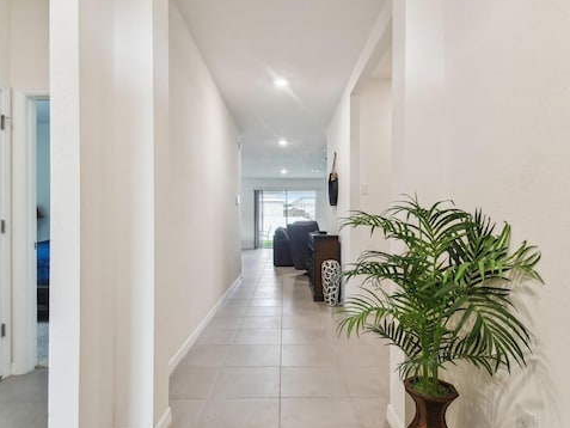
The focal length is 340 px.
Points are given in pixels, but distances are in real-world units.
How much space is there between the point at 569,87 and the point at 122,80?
173 cm

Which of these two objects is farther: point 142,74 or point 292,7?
point 292,7

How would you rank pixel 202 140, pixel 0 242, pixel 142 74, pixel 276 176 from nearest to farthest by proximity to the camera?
pixel 142 74 < pixel 0 242 < pixel 202 140 < pixel 276 176

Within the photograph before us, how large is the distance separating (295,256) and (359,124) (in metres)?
3.59

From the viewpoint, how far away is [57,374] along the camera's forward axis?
4.27ft

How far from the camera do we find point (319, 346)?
9.67 ft

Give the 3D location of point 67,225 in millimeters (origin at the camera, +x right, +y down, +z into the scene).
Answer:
(-862, 46, 1330)

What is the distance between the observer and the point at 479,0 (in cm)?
138

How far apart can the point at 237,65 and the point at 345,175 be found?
1.78m

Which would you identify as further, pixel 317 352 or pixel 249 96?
pixel 249 96

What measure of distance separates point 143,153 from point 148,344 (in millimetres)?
915

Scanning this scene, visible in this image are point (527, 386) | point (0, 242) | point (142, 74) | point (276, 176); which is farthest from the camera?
point (276, 176)

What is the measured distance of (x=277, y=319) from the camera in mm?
3750

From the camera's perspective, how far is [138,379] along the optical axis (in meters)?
1.58

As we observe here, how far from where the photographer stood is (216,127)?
4.18m

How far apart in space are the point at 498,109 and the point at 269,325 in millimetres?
2916

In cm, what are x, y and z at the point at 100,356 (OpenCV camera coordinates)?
(-82, 64, 147)

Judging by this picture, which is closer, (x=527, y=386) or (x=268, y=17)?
(x=527, y=386)

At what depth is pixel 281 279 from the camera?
6.39m

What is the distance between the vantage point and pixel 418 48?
1.69 meters

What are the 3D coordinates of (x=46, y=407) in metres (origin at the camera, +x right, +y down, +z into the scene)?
(-1.45, 1.17, 1.99)

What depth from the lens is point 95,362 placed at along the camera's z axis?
4.68ft

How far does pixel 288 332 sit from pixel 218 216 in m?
1.69
